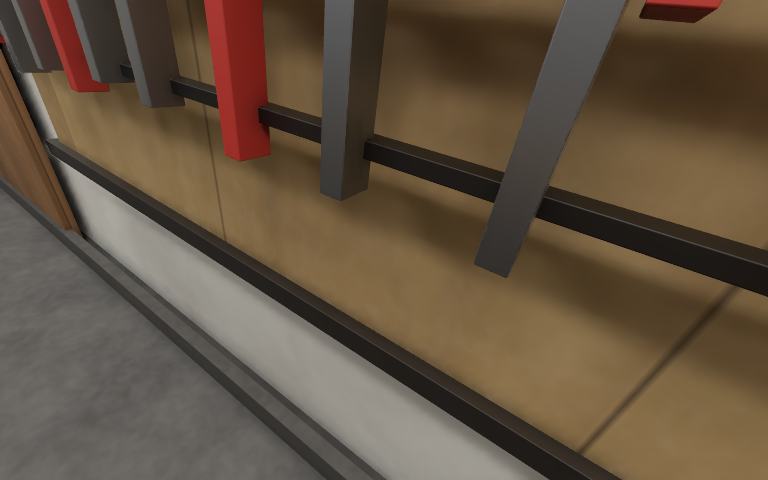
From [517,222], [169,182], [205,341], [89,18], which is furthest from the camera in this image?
[205,341]

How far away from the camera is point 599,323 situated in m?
0.412

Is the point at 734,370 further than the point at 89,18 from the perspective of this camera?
No

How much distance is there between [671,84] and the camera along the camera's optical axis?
0.293 metres

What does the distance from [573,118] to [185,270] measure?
149.9 cm

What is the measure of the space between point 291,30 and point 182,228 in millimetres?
676

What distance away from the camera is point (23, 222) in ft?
6.673

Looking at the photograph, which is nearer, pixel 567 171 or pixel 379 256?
pixel 567 171

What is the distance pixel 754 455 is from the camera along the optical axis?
1.230 feet

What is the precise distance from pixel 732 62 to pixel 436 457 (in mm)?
989

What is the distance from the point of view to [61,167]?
5.675 feet

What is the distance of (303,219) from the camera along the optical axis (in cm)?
65.3

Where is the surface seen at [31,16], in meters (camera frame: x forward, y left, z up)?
(0.708, 0.788, 0.500)

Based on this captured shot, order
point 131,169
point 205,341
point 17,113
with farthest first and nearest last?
point 17,113 → point 205,341 → point 131,169

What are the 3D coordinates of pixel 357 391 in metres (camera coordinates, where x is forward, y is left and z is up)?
(0.975, 0.082, -0.467)

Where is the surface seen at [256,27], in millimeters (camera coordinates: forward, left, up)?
(422, 170, 283)

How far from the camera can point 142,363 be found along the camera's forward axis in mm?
1340

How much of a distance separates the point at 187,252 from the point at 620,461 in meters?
1.410

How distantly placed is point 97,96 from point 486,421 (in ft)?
4.382

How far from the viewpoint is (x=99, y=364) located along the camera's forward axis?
4.303 ft

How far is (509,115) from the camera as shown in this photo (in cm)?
37.5

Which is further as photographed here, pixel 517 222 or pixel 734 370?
pixel 734 370

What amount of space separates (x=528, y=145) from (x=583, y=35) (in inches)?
3.06
